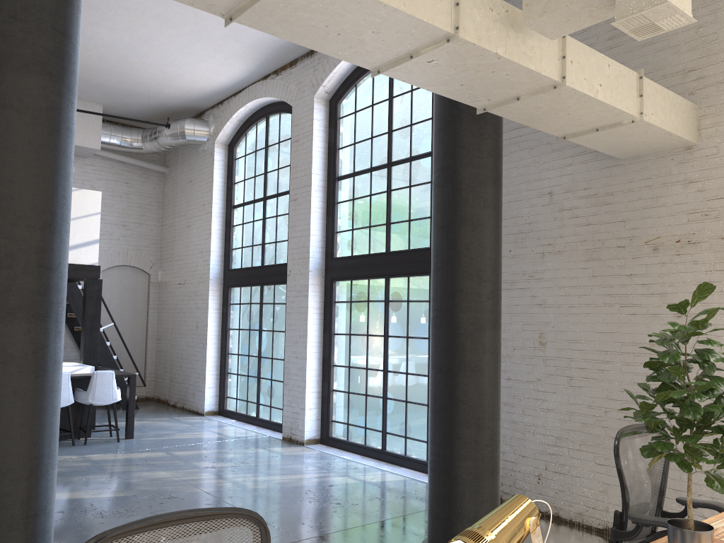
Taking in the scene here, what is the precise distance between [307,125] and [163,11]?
227cm

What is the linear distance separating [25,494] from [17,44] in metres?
1.88

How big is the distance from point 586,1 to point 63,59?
7.72 ft

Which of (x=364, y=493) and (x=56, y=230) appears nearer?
(x=56, y=230)

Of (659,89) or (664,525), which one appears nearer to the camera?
(664,525)

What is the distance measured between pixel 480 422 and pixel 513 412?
56.7 inches

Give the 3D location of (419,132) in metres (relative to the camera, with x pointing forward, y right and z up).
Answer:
(7.41, 0.68, 1.76)

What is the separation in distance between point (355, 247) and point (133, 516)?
14.0ft

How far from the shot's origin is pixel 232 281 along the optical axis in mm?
10682

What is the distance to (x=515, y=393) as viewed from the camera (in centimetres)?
575

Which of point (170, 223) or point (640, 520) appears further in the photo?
point (170, 223)

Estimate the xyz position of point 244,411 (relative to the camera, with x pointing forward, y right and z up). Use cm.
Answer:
(1024, -192, -212)

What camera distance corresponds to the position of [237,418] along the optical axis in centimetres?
1029

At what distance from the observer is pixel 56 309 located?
2.76 m

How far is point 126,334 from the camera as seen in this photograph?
40.1 feet

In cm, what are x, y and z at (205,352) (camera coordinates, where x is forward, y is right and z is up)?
(1076, -269, -122)

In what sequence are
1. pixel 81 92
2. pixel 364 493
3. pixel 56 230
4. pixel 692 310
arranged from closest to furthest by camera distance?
pixel 56 230
pixel 692 310
pixel 364 493
pixel 81 92

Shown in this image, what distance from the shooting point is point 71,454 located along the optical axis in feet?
24.4

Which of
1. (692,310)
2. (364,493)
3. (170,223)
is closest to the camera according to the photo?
(692,310)

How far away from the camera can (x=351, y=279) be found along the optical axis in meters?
8.18

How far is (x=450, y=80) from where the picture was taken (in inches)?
138

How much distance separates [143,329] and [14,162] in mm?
10327

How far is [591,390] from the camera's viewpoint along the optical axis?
5166 mm
